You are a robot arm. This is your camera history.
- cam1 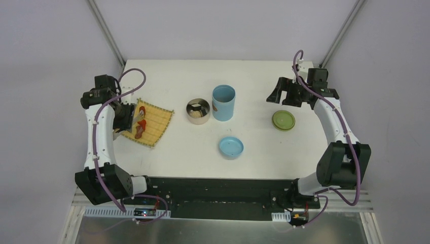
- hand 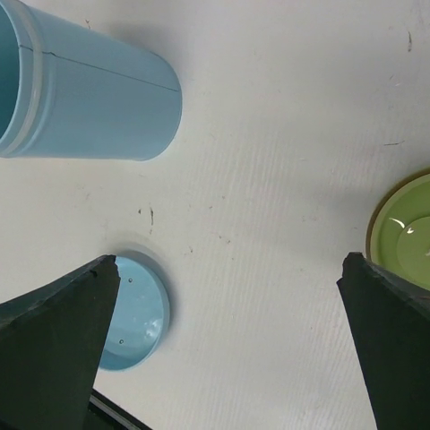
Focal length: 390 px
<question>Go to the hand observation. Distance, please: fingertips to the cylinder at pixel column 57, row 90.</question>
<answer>Distance is 0.17 meters.</answer>
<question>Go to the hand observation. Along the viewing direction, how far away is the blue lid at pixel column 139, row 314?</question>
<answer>I'd estimate 0.40 meters.</answer>
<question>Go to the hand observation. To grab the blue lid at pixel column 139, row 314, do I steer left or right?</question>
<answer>My answer: left.</answer>
